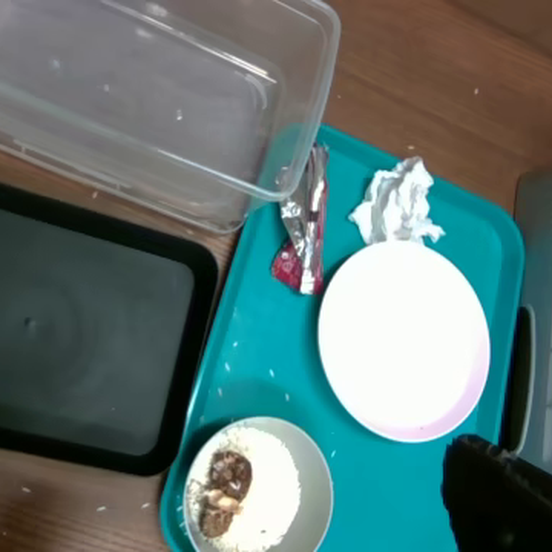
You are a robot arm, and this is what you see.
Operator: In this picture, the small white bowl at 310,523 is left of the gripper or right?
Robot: Right
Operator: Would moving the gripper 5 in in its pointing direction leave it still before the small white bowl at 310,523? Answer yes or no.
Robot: Yes
